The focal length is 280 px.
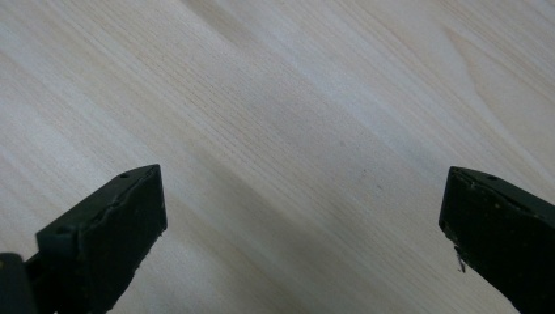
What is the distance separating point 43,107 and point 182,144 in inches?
2.48

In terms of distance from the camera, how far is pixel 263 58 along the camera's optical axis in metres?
0.138

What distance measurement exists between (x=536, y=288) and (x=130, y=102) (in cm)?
15.0

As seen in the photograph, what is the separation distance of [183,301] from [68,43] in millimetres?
128

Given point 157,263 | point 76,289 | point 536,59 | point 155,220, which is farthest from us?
point 536,59

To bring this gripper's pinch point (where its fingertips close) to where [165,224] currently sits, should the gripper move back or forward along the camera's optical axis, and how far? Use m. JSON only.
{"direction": "back", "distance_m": 0.019}

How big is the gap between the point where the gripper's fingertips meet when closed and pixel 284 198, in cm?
2.3

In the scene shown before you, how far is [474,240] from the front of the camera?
0.249 ft

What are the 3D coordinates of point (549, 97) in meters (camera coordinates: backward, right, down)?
(-0.150, 0.145, -0.032)

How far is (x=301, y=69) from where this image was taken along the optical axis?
0.139m

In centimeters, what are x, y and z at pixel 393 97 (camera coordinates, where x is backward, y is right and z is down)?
(-14.2, 5.9, -3.0)

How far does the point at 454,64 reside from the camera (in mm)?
148

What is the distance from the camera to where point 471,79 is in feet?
0.484

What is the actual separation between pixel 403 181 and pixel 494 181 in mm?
64

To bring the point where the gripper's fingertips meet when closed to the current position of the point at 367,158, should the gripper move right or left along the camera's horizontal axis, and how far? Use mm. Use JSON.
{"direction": "right", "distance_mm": 35}

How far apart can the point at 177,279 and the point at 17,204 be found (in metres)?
0.075

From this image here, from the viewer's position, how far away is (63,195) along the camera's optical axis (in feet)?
0.401

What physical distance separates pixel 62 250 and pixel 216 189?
0.075m

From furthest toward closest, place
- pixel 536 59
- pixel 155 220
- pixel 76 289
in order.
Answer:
1. pixel 536 59
2. pixel 155 220
3. pixel 76 289

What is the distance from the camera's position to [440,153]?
0.141 metres

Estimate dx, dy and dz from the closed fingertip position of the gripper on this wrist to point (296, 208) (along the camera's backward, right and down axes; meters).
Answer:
(-0.019, 0.000, 0.015)

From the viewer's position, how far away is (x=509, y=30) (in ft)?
0.502

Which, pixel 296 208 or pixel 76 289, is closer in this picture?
pixel 76 289

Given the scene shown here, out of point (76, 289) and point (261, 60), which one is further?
point (261, 60)

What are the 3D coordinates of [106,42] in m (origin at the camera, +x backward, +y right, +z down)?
(-0.131, -0.079, -0.054)

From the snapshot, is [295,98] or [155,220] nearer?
[155,220]

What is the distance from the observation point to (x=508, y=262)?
0.218ft
